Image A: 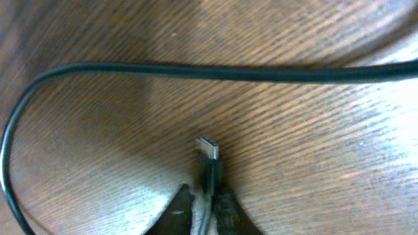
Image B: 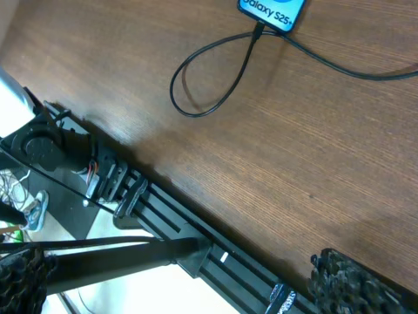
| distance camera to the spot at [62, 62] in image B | 585mm. |
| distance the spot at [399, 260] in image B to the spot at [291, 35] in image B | 271mm. |
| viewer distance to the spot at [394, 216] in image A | 72mm. |
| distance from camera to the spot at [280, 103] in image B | 352mm. |
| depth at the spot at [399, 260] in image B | 276mm. |
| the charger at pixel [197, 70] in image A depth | 72mm. |
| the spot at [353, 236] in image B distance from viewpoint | 295mm. |
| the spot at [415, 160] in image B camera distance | 284mm. |
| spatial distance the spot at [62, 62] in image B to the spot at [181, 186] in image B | 417mm. |
